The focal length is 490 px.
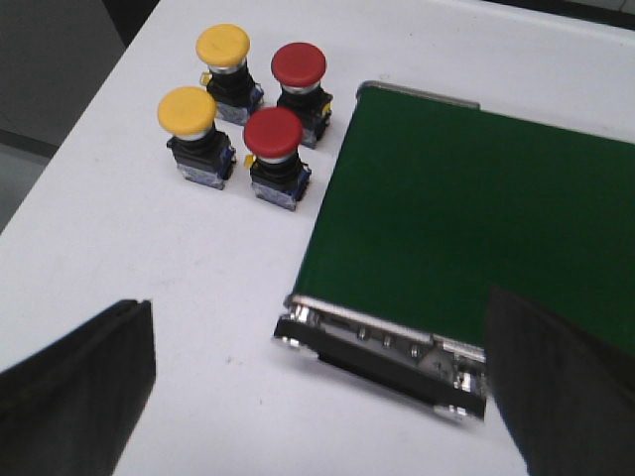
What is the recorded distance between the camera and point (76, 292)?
13.54 inches

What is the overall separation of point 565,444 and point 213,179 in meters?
0.317

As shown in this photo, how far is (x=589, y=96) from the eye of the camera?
1.333 feet

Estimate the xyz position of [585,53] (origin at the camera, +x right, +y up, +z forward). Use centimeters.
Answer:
(23.3, 14.2, 42.8)

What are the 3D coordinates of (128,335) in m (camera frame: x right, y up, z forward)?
(-0.035, -0.022, 0.091)

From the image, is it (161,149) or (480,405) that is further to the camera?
(161,149)

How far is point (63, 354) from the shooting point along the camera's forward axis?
0.075m

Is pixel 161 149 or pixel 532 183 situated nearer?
pixel 532 183

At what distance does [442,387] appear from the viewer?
0.263m

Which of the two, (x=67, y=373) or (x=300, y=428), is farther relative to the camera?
(x=300, y=428)

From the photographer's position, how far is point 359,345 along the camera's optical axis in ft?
0.885

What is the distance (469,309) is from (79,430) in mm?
219

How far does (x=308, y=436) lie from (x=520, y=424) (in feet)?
0.760

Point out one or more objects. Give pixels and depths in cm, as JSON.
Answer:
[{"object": "table", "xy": [199, 287], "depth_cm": 34.2}, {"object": "green belt", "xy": [466, 228], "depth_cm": 28.0}]

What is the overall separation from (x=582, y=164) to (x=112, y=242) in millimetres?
322

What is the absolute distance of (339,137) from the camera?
396 mm

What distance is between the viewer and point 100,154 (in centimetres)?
39.7

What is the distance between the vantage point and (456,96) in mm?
410
